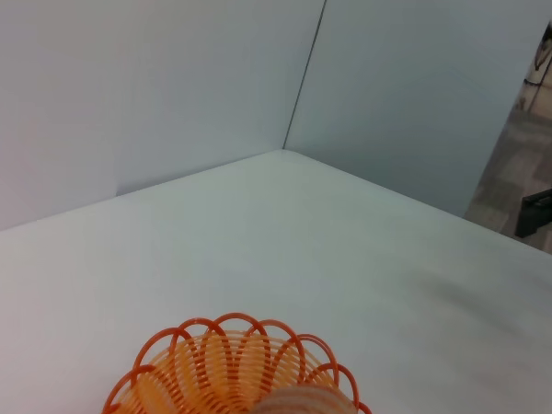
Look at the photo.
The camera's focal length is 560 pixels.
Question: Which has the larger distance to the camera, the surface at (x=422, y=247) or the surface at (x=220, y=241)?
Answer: The surface at (x=422, y=247).

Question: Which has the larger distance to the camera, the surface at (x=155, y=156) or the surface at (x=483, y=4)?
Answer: The surface at (x=483, y=4).

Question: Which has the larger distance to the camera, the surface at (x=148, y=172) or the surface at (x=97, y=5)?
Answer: The surface at (x=148, y=172).

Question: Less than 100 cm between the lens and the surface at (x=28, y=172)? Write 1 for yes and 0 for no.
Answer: 1

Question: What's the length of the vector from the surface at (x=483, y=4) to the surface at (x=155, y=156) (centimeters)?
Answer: Approximately 50.5 cm.

